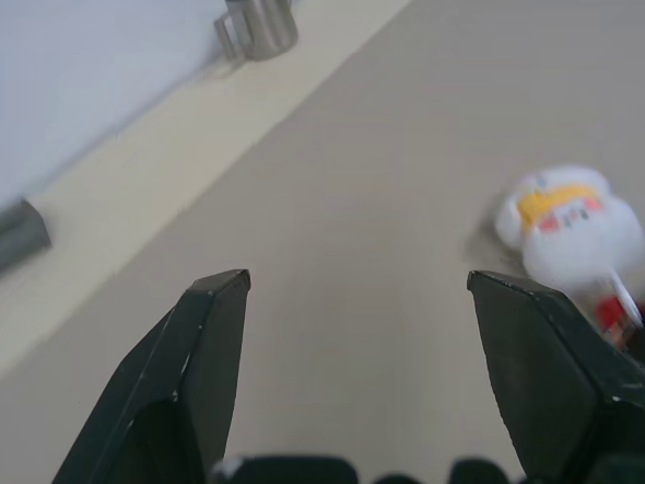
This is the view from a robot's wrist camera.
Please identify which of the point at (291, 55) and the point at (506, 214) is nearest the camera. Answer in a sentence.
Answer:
Measured from the camera, the closer of the point at (291, 55) and the point at (506, 214) is the point at (506, 214).
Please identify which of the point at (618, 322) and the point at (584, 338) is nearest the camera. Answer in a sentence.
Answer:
Measured from the camera, the closer of the point at (618, 322) and the point at (584, 338) is the point at (584, 338).
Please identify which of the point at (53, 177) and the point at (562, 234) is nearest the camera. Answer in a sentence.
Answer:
Measured from the camera, the closer of the point at (53, 177) and the point at (562, 234) is the point at (562, 234).
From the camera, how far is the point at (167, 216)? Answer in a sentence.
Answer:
The distance from the camera to the point at (167, 216) comes out to 0.368 m.
